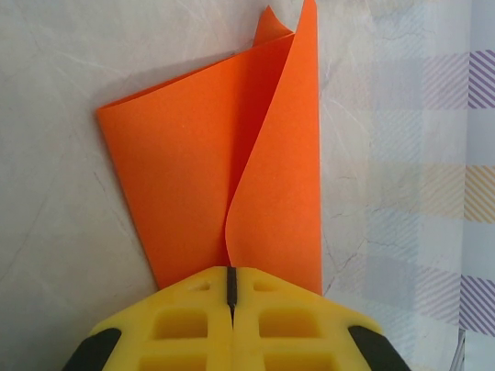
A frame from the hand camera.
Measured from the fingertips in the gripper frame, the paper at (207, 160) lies 1 centimeter left, 3 centimeters up and 1 centimeter forward.
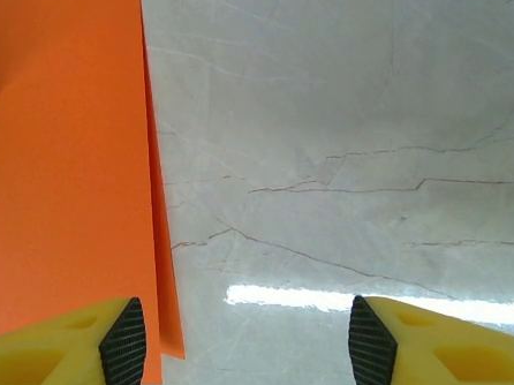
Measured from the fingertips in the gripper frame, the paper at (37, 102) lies 8 centimeters left, 1 centimeter up and 9 centimeters forward.
